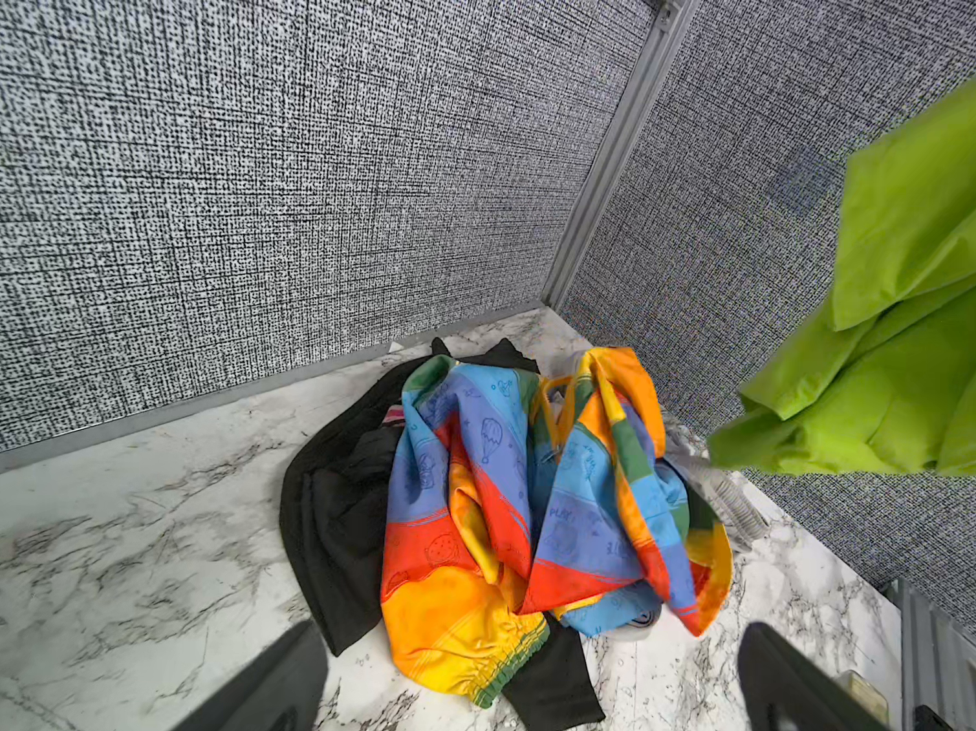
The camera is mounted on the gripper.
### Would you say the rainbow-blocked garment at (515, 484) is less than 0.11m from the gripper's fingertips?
No

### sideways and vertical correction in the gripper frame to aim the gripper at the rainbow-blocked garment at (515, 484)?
0.006m left, then 0.134m down

